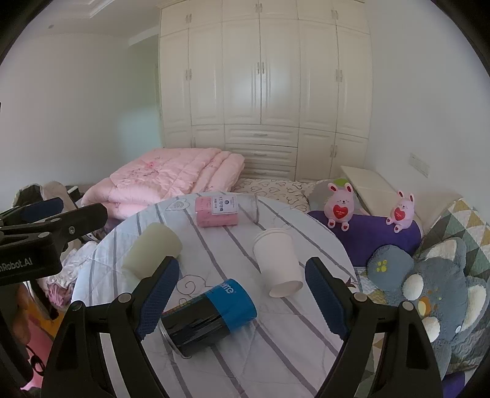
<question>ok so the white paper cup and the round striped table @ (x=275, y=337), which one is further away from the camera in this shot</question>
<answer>It's the white paper cup.</answer>
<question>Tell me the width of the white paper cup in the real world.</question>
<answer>About 5.7 cm.</answer>
